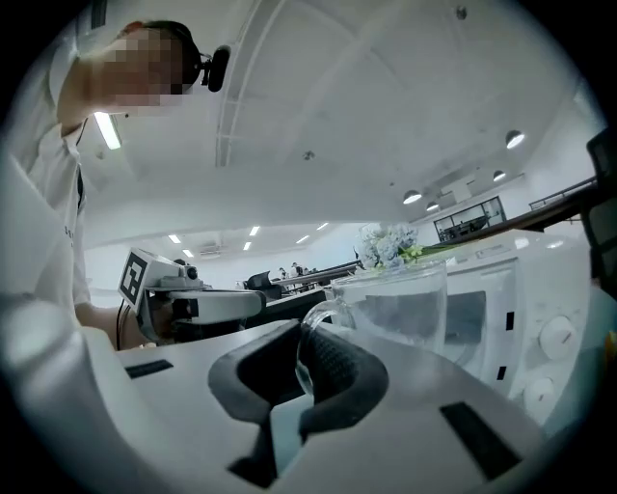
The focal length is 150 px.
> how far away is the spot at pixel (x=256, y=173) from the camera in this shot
Roughly 263.7 cm from the viewpoint.
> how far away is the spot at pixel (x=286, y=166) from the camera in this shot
Roughly 288.3 cm from the viewpoint.
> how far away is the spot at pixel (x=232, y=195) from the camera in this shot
Roughly 245.9 cm from the viewpoint.
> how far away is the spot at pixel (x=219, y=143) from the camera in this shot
Roughly 182.4 cm from the viewpoint.
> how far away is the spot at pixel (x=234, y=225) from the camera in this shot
Roughly 249.0 cm from the viewpoint.
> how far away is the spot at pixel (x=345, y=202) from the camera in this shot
Roughly 361.0 cm from the viewpoint.
